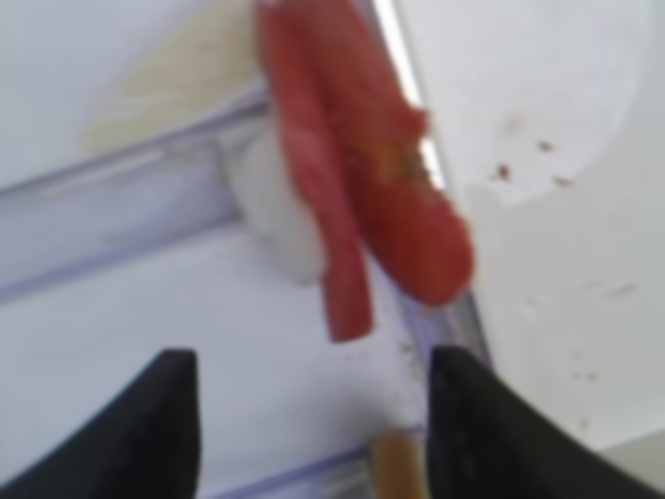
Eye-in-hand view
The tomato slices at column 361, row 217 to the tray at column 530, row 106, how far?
7.7 cm
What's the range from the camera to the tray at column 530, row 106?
22.6 cm
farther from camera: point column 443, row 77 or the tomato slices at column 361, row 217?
Point column 443, row 77
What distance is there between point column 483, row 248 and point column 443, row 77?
6.0 cm
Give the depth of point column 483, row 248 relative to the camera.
24.4 cm
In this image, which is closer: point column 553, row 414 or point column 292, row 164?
Point column 292, row 164
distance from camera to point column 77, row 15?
19.8 cm
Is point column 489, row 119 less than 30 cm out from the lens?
Yes
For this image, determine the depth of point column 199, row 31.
20.4 cm
